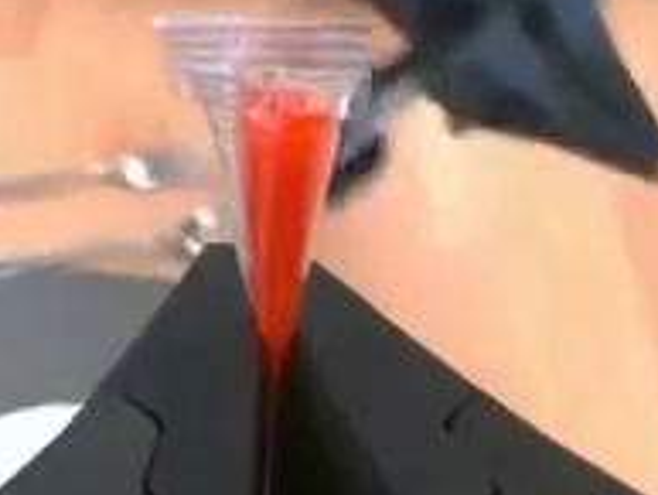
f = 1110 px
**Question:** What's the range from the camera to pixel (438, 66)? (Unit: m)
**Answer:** Approximately 0.432 m.

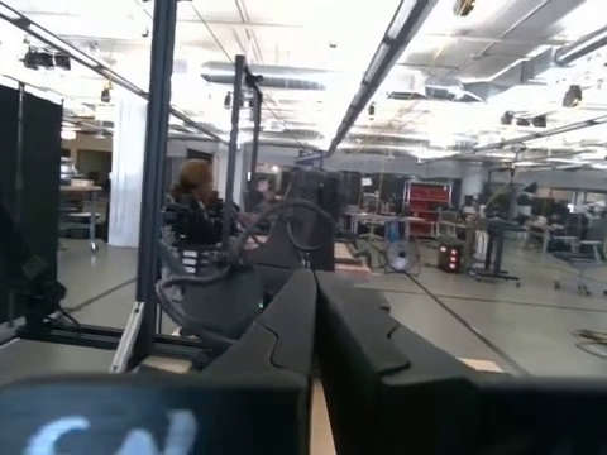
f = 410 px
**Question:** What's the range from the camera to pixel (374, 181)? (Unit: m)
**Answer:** Approximately 4.784 m.

